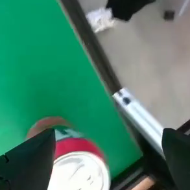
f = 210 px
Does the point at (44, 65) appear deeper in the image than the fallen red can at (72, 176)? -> yes
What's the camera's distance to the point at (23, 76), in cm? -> 28.2 cm
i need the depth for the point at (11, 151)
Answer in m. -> 0.076 m
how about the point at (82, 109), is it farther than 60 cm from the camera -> no
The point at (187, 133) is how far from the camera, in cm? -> 39.0 cm
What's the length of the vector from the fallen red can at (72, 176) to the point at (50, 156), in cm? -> 9.4 cm
